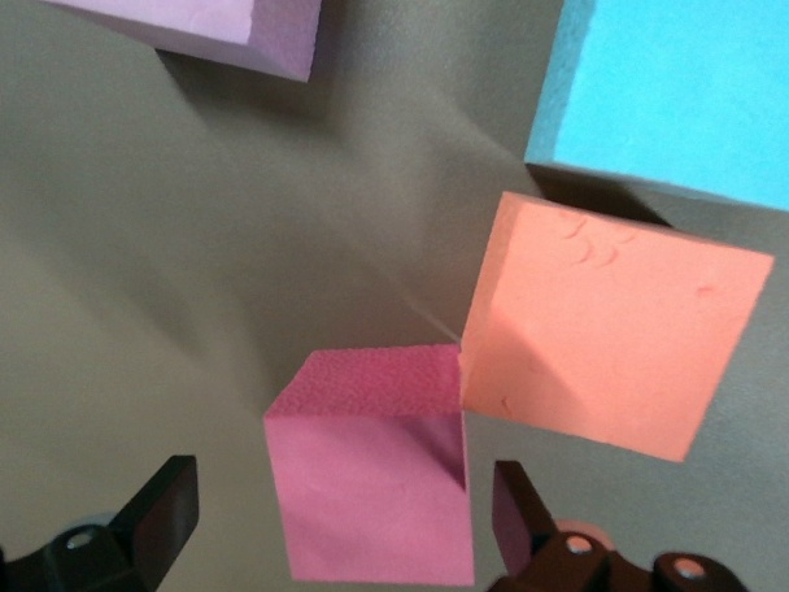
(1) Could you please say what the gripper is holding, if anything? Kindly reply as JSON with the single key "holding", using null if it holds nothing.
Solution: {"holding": null}
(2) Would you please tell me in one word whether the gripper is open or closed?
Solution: Open
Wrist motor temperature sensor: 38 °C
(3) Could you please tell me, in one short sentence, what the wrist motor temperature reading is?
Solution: The wrist motor temperature is 38 °C.
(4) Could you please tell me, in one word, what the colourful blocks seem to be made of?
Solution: Foam
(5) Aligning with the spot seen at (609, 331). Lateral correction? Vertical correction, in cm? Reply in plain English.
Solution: Pointing the fingers straight at the spot seen at (609, 331) calls for a shift of 7 centimeters to the right and 6 centimeters up.
